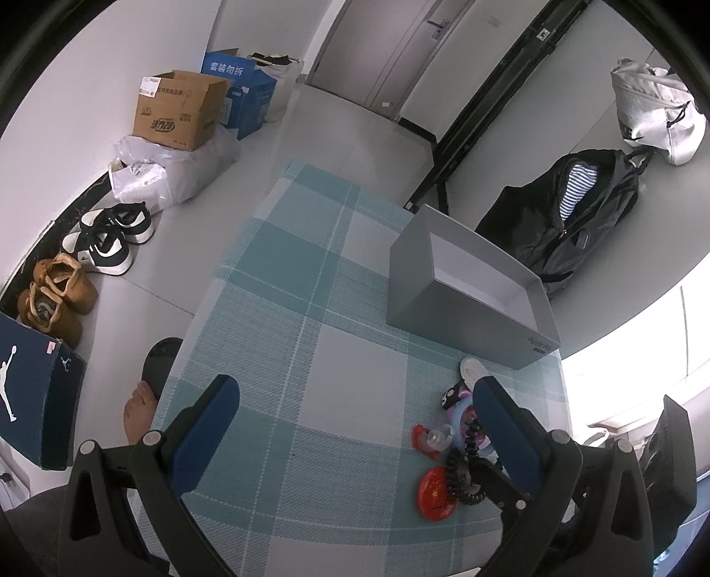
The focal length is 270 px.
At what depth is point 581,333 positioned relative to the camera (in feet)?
1.304

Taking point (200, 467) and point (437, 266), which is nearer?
point (200, 467)

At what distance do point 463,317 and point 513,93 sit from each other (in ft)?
4.683

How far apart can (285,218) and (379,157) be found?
4.608 ft

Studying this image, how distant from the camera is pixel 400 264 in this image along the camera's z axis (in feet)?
0.782

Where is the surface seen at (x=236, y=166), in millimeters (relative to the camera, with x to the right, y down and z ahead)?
(-449, -517, 873)

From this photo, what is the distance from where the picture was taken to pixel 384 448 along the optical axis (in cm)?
16.4

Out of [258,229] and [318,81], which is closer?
[258,229]

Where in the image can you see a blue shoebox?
(36, 391)

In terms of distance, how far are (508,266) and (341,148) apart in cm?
127.6

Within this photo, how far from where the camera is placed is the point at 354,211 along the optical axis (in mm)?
286

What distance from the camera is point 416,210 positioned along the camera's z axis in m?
1.172

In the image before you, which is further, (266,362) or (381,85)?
(381,85)

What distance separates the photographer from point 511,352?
23.9 centimetres

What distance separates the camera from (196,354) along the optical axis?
143 millimetres

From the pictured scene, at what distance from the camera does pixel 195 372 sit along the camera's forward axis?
138mm

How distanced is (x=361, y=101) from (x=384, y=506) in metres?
2.552

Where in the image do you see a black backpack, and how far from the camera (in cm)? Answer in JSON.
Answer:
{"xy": [573, 213], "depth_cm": 37.8}

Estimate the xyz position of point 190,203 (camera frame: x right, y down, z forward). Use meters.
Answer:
(-0.512, -0.311, 0.699)

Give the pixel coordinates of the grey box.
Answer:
(466, 293)
